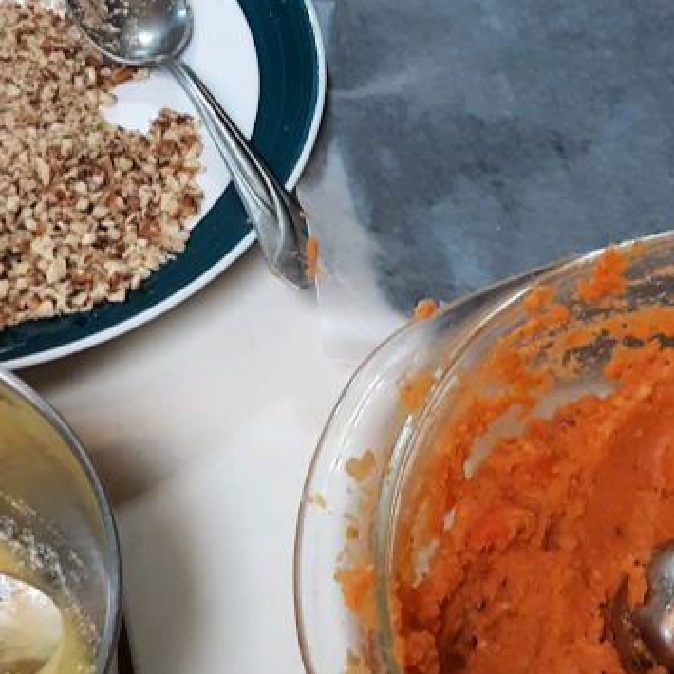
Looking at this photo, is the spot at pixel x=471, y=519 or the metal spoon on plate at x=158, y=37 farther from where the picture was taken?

the metal spoon on plate at x=158, y=37

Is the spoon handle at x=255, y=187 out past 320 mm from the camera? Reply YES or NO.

YES

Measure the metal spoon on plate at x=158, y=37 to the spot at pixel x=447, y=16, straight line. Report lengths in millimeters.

128 mm

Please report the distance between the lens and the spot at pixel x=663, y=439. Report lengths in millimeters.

638 mm

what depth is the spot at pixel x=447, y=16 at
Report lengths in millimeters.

815 mm

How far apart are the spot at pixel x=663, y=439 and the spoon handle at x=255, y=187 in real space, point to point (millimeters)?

157 mm

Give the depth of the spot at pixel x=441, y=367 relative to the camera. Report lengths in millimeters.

620 mm

